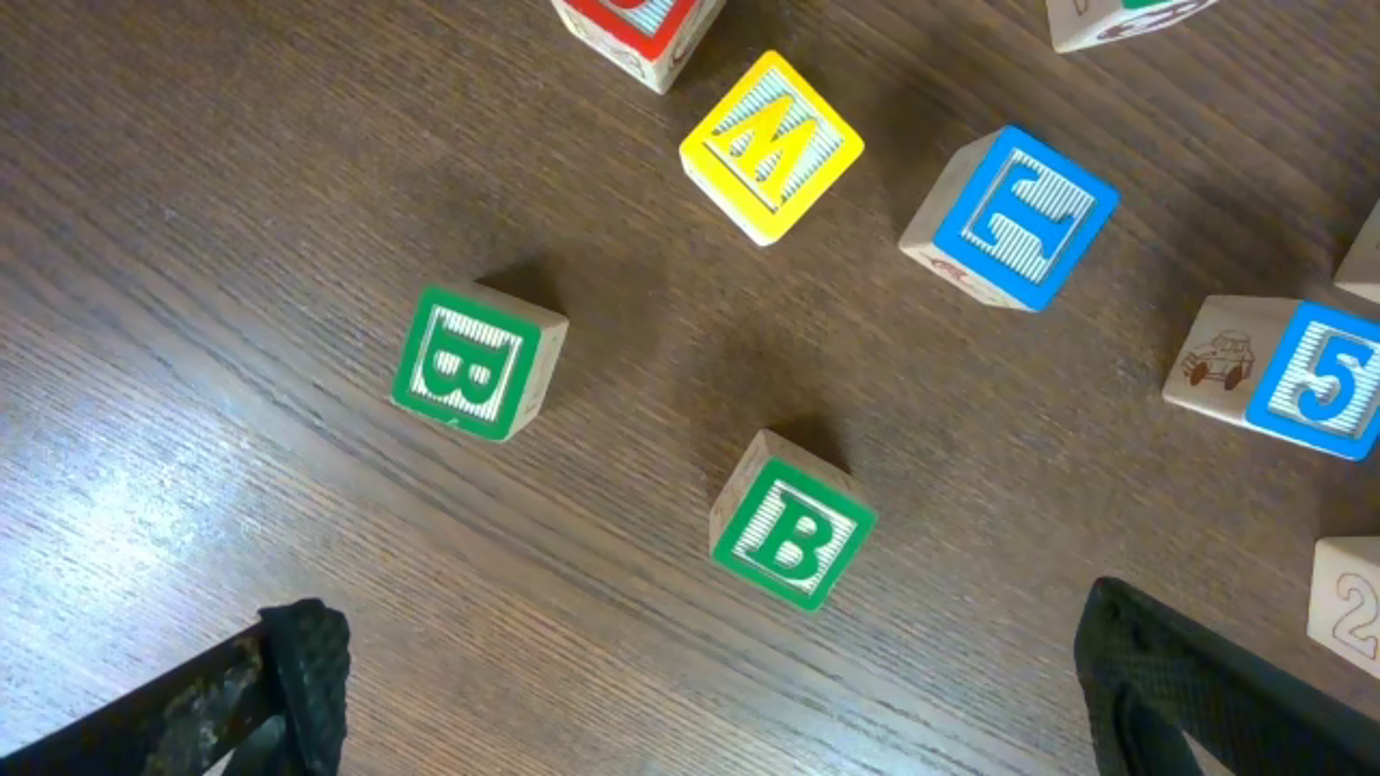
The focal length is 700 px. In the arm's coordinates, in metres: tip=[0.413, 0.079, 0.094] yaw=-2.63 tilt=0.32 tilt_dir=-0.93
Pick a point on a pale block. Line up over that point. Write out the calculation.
Pale block: at (1344, 604)
Where the gripper would land: (702, 459)
Error right in the image ≈ 0.172 m
Error up in the image ≈ -0.033 m
Image right, in the arm's axes = (cos(yaw), sin(yaw)) = (cos(-2.63), sin(-2.63)) = (-0.872, -0.490)
Image up, in the arm's axes = (-sin(yaw), cos(yaw)) = (0.490, -0.872)
Move = error right × image right + error up × image up = 0.172 × (-0.872, -0.490) + (-0.033) × (0.490, -0.872) = (-0.166, -0.056) m
New position = tip + move = (0.413, 0.079) + (-0.166, -0.056) = (0.247, 0.023) m
Distance to move = √((-0.166)² + (-0.056)²) = 0.175 m
Lined up before the move (within 0.02 m)? 0.175 ≥ 0.02, so no
